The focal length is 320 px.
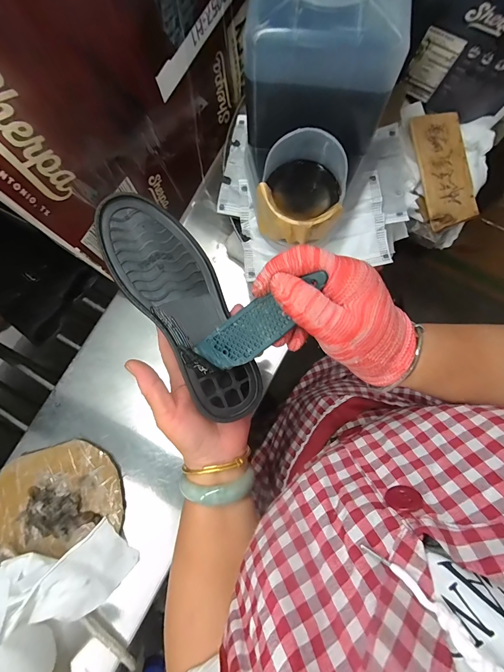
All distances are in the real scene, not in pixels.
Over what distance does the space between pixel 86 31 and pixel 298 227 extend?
0.720 ft

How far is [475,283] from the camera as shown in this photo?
1050 mm

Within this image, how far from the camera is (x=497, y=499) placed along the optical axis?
0.668 ft

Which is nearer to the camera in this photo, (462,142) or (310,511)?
(310,511)

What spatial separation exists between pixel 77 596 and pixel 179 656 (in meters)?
0.148

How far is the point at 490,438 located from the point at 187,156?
0.425 m

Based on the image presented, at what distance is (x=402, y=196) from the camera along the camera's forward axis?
391 millimetres

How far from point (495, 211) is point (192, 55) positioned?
2.703 ft

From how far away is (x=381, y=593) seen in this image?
18.6 centimetres

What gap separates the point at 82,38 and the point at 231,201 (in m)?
0.200

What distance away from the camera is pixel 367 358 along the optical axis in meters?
0.214

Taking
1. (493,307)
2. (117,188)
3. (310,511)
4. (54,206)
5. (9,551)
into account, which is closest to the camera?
(310,511)

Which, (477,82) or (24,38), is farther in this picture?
(477,82)

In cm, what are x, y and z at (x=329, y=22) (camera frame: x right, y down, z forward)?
(6.0, -24.2, 24.6)

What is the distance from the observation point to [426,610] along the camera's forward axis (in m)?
0.179

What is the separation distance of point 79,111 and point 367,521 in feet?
1.207

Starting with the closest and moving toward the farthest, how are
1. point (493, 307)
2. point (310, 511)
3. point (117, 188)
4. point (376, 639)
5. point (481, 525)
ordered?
1. point (376, 639)
2. point (481, 525)
3. point (310, 511)
4. point (117, 188)
5. point (493, 307)

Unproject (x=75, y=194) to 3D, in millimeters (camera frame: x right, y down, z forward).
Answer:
(-152, -122, 275)

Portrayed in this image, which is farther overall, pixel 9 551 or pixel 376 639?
pixel 9 551

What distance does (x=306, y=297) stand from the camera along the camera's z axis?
0.200m

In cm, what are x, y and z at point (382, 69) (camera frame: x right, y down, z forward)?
(10.7, -21.8, 26.1)

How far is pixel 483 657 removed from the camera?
0.499 feet

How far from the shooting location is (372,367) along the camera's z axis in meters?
0.221
